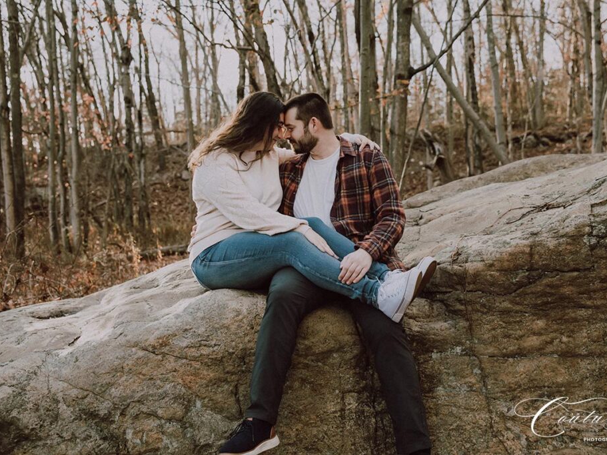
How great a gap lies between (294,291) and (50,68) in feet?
26.3

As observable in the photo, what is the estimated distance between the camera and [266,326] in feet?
7.87

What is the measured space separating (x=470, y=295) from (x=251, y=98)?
1681 mm

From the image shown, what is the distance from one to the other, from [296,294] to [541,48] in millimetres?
17786

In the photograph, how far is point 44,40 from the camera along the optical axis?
9889 mm

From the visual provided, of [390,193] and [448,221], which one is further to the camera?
[448,221]

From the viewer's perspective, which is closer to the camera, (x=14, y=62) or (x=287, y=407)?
(x=287, y=407)

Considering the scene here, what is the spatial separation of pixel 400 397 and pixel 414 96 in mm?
25051

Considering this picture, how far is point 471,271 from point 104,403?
1.94 meters

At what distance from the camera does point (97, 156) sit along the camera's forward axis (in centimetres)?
1717

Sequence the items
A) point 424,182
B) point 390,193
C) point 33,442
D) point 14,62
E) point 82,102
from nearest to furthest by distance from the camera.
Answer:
point 33,442 < point 390,193 < point 14,62 < point 82,102 < point 424,182

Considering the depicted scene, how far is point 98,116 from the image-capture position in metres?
12.1

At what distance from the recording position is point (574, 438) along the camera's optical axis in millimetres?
2474

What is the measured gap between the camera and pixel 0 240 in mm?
5833

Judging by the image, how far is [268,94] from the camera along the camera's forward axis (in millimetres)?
3032

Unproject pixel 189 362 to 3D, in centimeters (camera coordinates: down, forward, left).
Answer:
(66, 250, 56)

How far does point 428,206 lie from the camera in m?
4.54

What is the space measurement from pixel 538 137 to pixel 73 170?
14.0 metres

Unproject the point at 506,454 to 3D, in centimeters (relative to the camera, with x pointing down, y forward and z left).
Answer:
(113, 250, -101)

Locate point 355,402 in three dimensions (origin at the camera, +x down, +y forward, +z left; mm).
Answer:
(889, 2568, -264)

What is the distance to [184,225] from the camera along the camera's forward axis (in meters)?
12.0

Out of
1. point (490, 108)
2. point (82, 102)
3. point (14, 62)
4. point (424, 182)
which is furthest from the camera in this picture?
point (490, 108)
